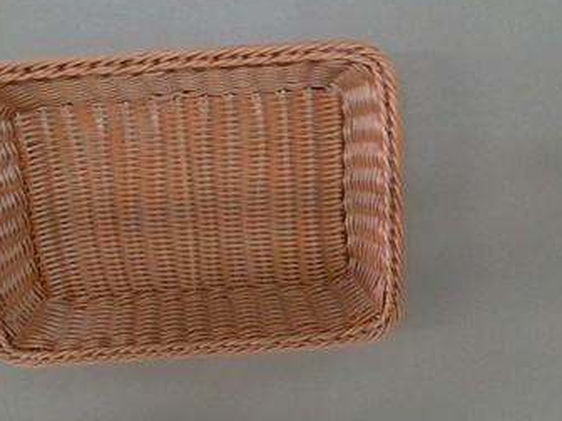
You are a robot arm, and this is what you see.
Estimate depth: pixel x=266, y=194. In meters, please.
0.560
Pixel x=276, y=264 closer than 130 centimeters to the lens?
Yep.
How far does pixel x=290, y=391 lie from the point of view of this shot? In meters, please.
0.610
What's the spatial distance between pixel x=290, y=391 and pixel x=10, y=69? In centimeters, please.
37.2
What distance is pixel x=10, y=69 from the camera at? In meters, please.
0.468
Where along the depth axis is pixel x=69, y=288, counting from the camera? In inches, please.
22.4
